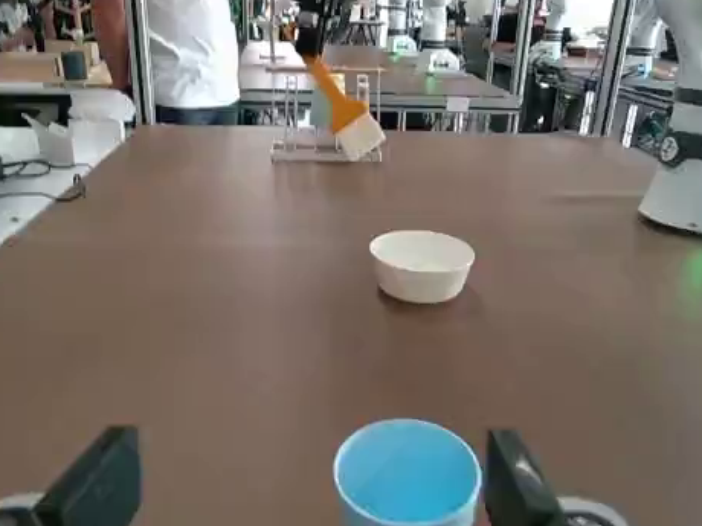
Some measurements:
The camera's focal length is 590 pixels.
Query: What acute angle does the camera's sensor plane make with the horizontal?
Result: 66°.
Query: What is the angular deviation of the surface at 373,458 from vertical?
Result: 15°.
